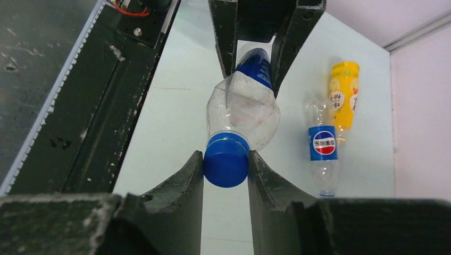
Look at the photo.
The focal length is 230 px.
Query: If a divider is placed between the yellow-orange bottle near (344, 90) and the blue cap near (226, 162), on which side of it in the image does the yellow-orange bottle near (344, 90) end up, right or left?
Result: right
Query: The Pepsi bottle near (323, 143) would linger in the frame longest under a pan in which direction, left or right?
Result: right
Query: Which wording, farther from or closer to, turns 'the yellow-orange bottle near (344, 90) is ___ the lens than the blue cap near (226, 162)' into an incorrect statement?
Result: closer to
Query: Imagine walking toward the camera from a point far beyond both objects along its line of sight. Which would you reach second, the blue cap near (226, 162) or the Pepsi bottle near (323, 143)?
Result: the blue cap
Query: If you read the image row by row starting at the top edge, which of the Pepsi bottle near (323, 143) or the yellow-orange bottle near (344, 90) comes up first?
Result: the yellow-orange bottle
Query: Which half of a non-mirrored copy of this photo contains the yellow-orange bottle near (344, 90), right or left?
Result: right
